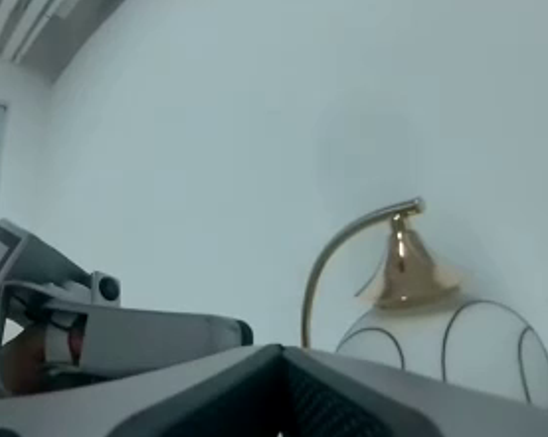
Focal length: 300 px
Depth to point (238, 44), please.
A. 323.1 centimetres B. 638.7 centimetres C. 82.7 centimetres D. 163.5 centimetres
C

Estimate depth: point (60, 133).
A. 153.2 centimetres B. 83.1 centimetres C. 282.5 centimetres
A

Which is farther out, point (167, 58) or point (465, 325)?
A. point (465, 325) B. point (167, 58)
B

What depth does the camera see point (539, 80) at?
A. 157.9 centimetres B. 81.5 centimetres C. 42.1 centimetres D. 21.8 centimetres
C

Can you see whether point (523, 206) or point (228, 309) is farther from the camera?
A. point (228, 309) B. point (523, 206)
A

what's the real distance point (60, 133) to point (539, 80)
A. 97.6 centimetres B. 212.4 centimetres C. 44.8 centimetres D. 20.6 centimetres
B

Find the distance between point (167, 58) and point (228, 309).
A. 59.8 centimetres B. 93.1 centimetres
B

